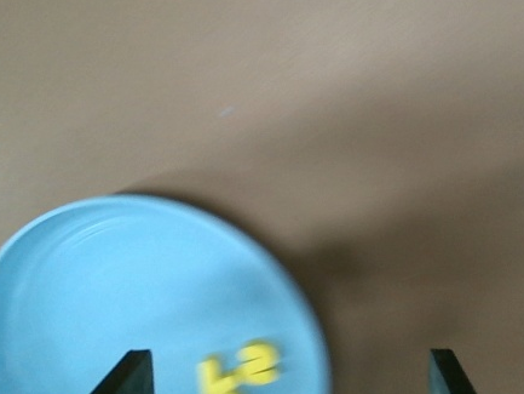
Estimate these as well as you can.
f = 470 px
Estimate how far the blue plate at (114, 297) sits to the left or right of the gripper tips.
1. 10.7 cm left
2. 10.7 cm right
1. 10.7 cm left
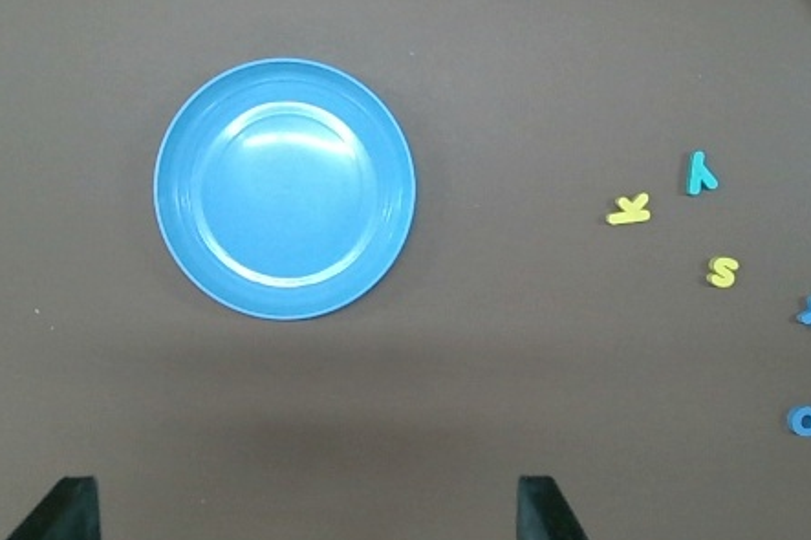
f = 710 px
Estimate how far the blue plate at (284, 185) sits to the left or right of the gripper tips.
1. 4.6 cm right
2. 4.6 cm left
2. 4.6 cm left
